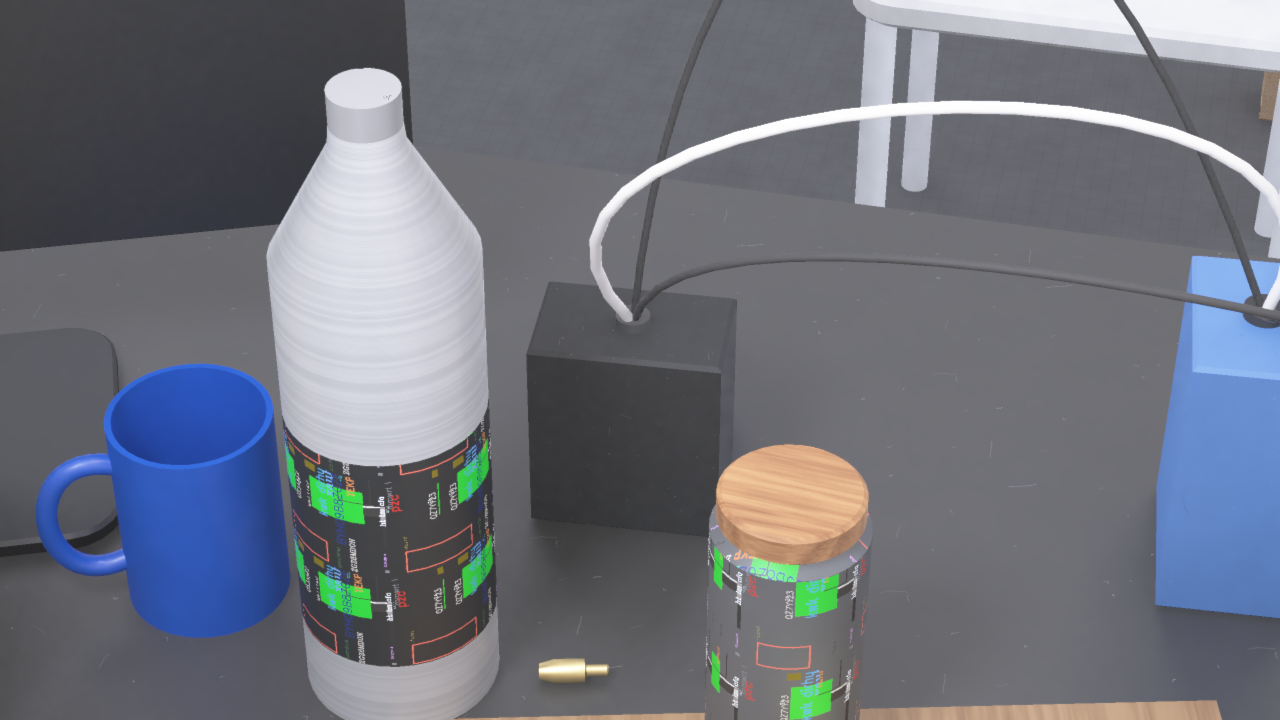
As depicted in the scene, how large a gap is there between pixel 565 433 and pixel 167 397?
188mm

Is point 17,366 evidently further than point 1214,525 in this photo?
Yes

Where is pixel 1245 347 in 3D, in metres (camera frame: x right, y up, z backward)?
(0.269, 0.006, -1.215)

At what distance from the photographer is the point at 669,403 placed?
4.201 ft

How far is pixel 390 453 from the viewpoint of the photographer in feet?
3.70

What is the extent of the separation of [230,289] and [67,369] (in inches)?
4.40

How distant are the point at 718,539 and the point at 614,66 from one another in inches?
82.09

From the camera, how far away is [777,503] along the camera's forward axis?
1.12 meters

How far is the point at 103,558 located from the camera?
127.4cm

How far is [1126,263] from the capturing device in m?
1.51

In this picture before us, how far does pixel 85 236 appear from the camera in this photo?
1309mm

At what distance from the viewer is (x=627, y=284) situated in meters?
1.49

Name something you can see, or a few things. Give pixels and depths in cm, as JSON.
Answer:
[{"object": "mug", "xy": [187, 516], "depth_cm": 122.8}, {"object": "plug", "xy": [570, 670], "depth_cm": 124.4}]

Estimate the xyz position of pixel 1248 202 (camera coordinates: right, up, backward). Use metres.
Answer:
(0.658, 0.170, -2.958)

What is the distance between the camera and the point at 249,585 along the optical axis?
4.151 feet

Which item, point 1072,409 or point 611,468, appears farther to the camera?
point 1072,409

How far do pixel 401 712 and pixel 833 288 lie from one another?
397mm
